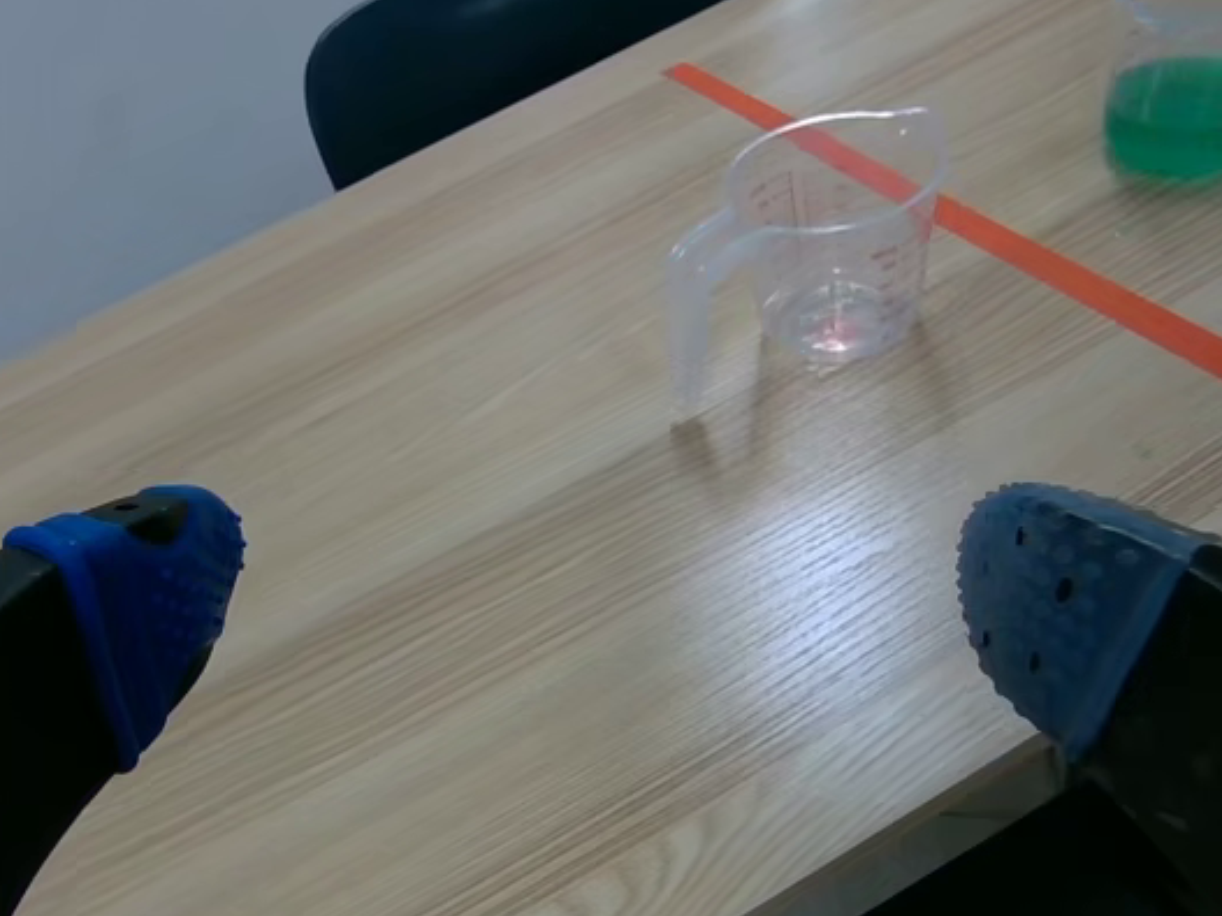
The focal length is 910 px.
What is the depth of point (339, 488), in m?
0.47
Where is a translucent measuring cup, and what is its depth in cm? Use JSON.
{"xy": [842, 237], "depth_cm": 36.4}
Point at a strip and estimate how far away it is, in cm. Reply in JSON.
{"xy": [1153, 321], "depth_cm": 38.9}
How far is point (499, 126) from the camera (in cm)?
69.4
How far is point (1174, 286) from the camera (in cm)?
40.0
